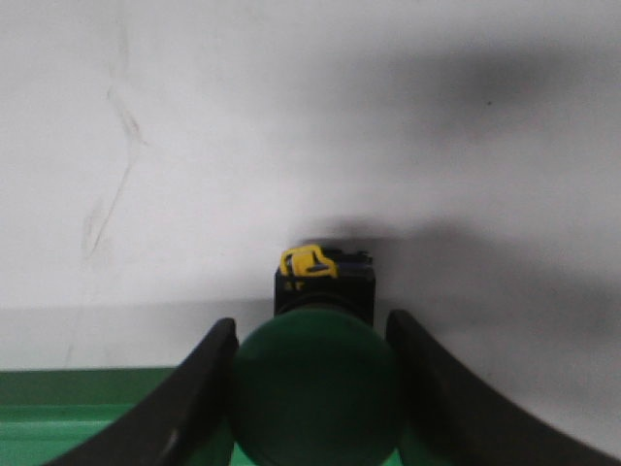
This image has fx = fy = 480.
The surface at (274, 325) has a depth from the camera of 0.098 m.
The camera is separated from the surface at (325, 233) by 0.172 m.
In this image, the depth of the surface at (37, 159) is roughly 0.173 m.
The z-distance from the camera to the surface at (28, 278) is 0.178 m.
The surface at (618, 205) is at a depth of 0.167 m.
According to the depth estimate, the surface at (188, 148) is 0.170 m from the camera.
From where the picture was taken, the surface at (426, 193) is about 0.169 m away.
